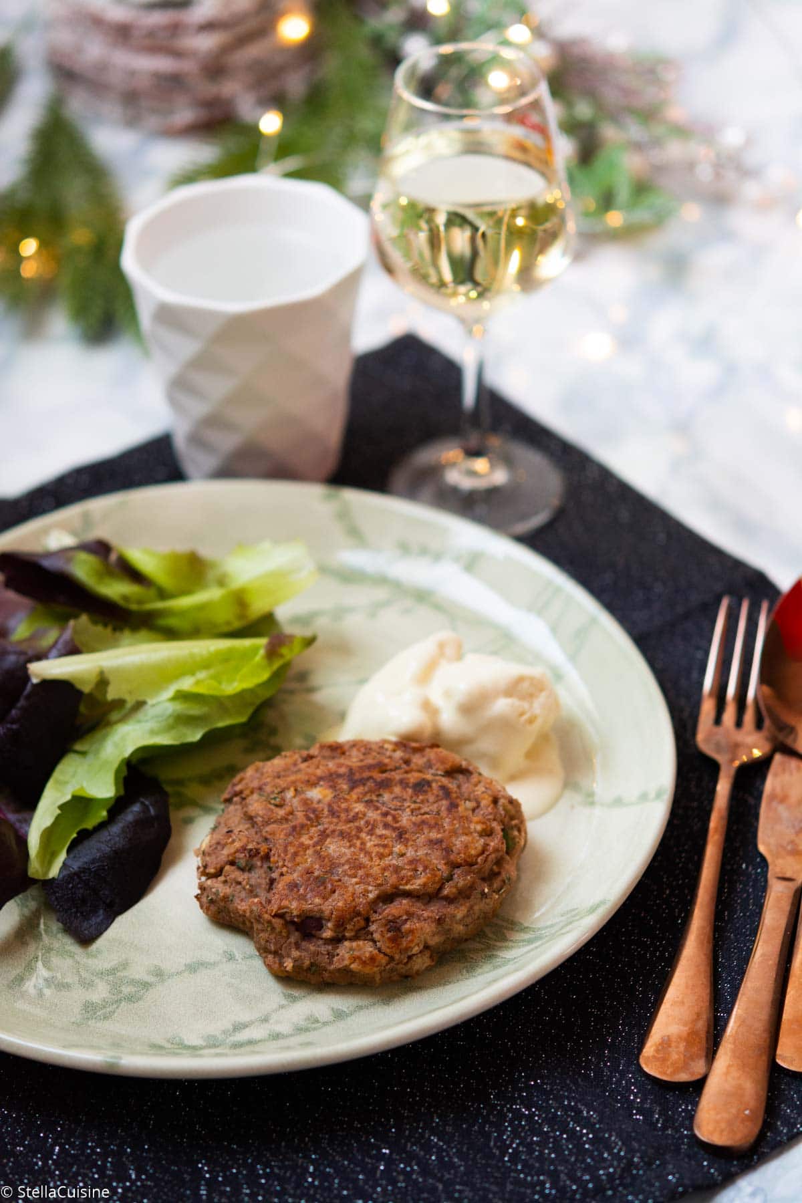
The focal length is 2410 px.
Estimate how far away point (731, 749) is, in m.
0.739
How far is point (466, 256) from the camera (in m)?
0.838
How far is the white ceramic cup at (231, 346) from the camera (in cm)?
88.1
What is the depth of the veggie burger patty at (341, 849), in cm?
72.7
